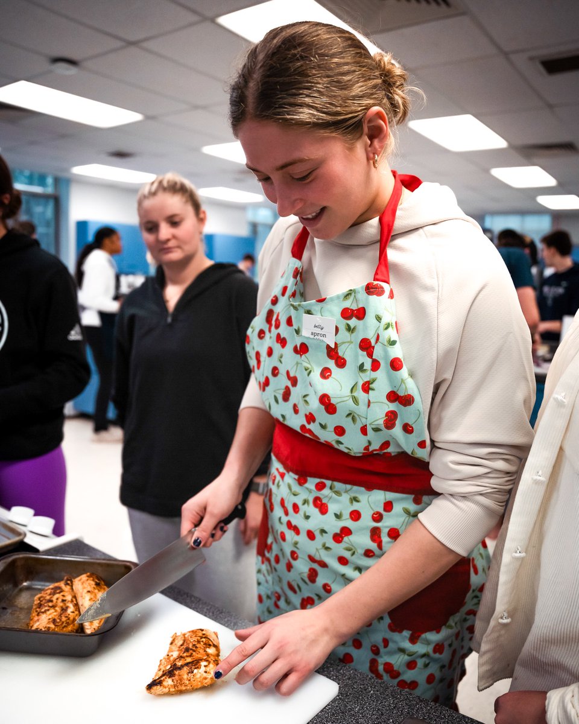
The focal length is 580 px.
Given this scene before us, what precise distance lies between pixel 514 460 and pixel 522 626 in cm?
25

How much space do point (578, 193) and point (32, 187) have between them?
7.73m

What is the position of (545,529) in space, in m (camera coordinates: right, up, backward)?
(0.35, -0.23, -0.79)

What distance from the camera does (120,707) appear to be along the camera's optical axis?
0.73 meters

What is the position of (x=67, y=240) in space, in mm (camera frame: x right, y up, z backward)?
(-3336, 1824, -8648)

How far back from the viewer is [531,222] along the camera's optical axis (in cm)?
1083

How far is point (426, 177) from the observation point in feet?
23.7

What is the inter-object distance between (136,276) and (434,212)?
6118mm

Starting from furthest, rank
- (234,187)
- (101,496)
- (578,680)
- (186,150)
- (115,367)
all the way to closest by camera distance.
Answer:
(234,187), (186,150), (101,496), (115,367), (578,680)

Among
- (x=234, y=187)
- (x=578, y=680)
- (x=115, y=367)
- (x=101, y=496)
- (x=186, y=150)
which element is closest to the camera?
(x=578, y=680)

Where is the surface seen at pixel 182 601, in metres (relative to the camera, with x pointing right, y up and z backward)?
(-0.18, -0.40, -0.97)

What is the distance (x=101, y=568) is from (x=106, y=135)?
18.7ft

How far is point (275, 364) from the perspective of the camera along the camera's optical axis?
1.02 m

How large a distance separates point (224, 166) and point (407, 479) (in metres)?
6.76

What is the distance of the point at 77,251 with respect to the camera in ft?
22.7

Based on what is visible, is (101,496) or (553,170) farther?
(553,170)

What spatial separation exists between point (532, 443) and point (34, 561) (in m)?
0.80

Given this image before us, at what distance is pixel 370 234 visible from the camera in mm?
926

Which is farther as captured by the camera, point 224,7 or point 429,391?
point 224,7

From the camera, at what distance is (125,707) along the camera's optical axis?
73 cm

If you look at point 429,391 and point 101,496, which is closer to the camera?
point 429,391

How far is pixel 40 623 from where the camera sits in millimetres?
810

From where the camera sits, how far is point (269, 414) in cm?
119
